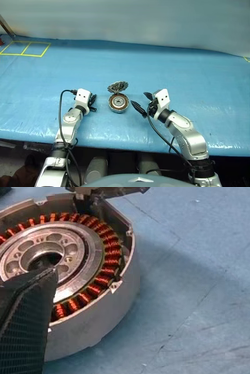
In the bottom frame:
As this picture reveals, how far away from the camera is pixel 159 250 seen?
0.209 metres

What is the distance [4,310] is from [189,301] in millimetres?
123

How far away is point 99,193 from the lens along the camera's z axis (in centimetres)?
19.3

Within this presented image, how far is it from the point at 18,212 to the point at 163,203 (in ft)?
0.314

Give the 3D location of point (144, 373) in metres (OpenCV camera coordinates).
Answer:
(0.009, 0.041, 0.162)

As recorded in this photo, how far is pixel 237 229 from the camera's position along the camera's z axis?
8.31 inches

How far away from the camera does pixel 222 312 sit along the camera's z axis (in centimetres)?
17.6

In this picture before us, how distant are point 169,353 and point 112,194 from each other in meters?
0.089

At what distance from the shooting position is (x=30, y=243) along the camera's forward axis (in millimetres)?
191

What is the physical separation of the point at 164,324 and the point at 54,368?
0.056 m

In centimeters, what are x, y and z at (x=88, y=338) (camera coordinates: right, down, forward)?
(-1.6, 2.5, 15.7)

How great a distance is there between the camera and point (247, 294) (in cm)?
18.0

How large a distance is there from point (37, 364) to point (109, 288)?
70 mm

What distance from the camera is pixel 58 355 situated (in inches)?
6.20

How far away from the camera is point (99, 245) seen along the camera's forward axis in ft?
0.590

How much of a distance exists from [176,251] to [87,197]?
6.1 cm

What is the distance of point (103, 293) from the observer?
149 mm

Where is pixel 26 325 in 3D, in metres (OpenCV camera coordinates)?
(-0.022, 0.010, 0.082)
